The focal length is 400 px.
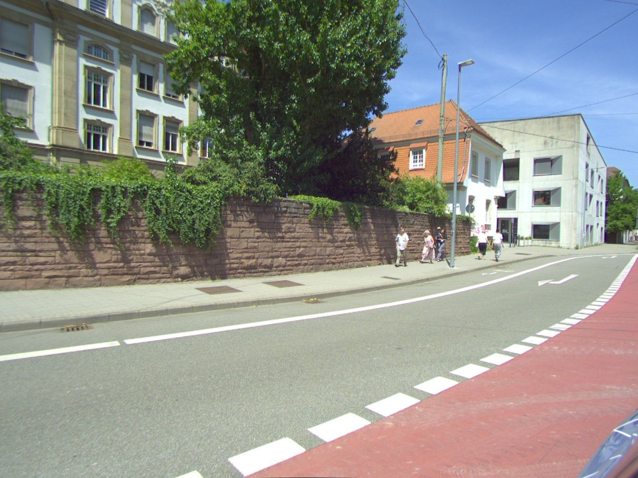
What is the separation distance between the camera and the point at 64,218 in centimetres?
872

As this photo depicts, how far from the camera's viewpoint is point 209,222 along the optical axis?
10.5 meters

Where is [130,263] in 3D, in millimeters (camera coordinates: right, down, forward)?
(-4669, 579, 9710)

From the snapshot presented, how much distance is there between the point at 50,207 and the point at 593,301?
41.3 ft

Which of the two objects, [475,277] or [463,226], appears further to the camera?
[463,226]

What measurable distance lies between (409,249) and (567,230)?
31843mm

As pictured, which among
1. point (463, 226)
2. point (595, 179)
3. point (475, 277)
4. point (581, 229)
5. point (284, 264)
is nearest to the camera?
point (284, 264)

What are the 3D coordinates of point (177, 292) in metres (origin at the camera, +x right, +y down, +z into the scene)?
(-3.27, 1.18, 9.05)

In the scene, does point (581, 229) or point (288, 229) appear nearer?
point (288, 229)

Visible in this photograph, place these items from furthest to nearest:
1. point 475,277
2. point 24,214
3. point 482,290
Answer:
point 475,277, point 482,290, point 24,214

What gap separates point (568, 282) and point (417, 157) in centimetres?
1697

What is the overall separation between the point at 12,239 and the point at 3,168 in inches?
65.1

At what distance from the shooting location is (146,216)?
9790mm

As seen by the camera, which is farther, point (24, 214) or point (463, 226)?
point (463, 226)

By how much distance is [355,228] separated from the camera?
15425 mm

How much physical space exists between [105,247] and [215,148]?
749 centimetres

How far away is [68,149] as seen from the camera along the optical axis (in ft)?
86.7

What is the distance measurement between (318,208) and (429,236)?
7.23 meters

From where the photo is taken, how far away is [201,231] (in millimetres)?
10424

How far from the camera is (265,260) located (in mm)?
12194

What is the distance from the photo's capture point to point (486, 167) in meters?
30.8

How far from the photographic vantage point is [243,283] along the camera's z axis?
10.6m

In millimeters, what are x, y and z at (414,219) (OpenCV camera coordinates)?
(4601, -893, 19285)
